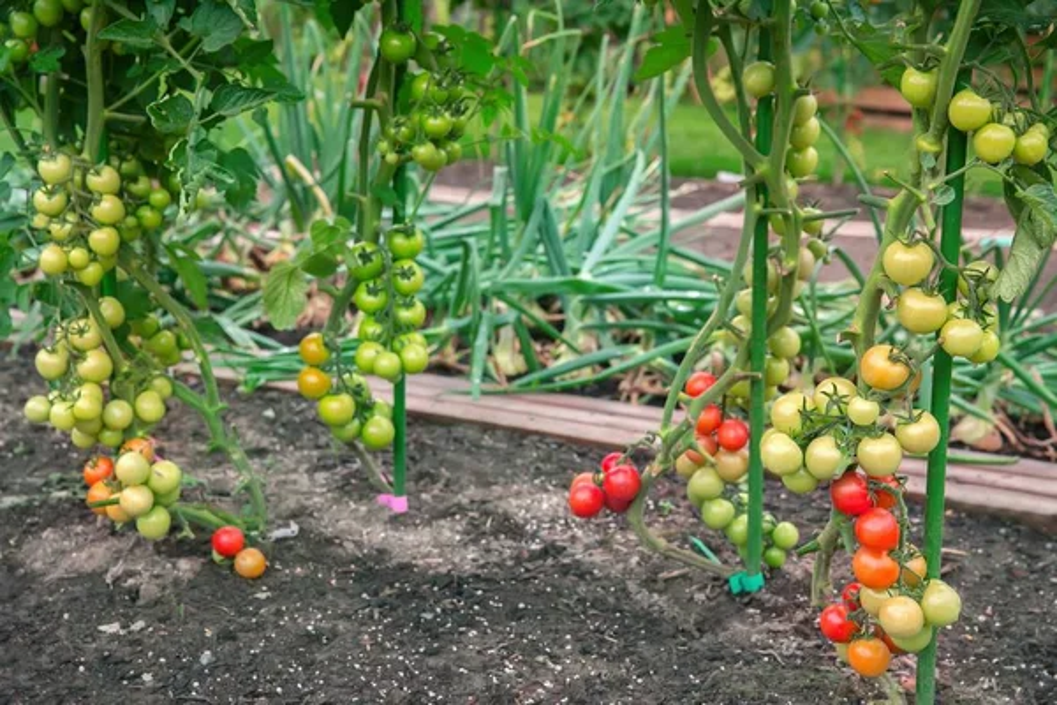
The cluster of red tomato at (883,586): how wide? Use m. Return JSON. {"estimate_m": 0.11}
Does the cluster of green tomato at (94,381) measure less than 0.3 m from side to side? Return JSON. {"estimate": true}
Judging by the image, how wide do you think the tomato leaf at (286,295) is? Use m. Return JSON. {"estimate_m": 0.04}
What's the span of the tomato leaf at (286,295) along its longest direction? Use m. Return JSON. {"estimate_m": 0.07}
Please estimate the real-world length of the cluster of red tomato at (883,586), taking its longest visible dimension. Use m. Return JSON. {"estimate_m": 0.17}
